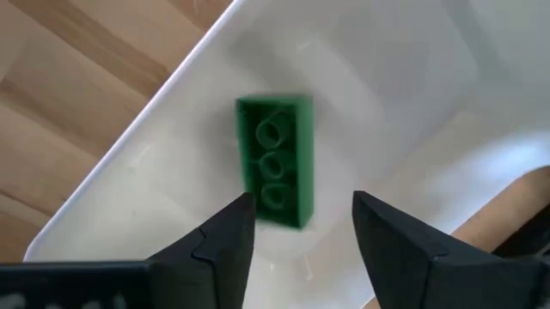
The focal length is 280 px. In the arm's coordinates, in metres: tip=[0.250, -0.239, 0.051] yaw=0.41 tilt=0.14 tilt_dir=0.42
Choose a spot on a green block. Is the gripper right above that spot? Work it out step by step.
Green block: at (271, 155)
Where the gripper would land: (284, 150)
Gap right in the picture ≈ -0.011 m
Gap up in the picture ≈ 0.009 m
Picture right, in the arm's axes = (cos(yaw), sin(yaw)) = (cos(0.41), sin(0.41)) = (0.917, 0.399)
Picture up, in the arm's axes = (-sin(yaw), cos(yaw)) = (-0.399, 0.917)
Move = gap right × picture right + gap up × picture up = -0.011 × (0.917, 0.399) + 0.009 × (-0.399, 0.917) = (-0.014, 0.004) m
Goal = tip + move = (0.250, -0.239) + (-0.014, 0.004) = (0.236, -0.235) m
Length of the move = √((-0.014)² + 0.004²) = 0.015 m
Lined up (within 0.02 m)? 0.015 < 0.02, so yes
